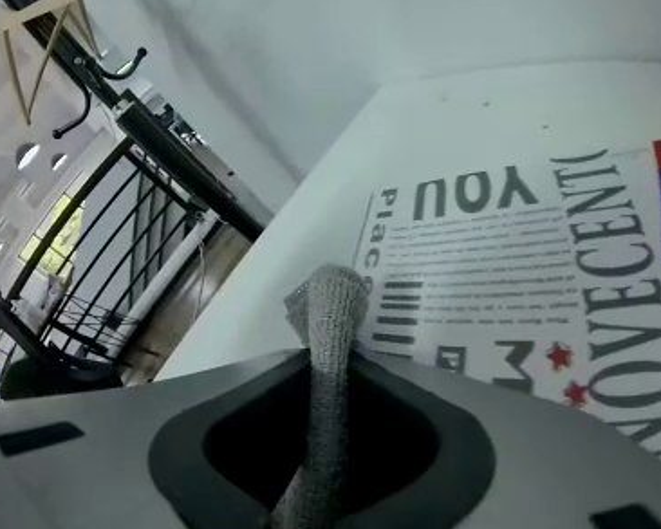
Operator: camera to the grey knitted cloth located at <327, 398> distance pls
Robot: The grey knitted cloth located at <327, 398> has a depth from the camera of 3.9 inches.
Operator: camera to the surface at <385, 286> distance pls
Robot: The surface at <385, 286> has a depth from the camera of 4.9 inches.
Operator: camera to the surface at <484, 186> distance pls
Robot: The surface at <484, 186> has a depth from the camera of 4.7 inches.
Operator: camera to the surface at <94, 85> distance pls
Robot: The surface at <94, 85> has a depth from the camera of 12.7 inches.
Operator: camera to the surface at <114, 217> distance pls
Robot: The surface at <114, 217> has a depth from the camera of 91.9 inches.
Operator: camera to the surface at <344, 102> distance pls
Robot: The surface at <344, 102> has a depth from the camera of 15.0 inches.
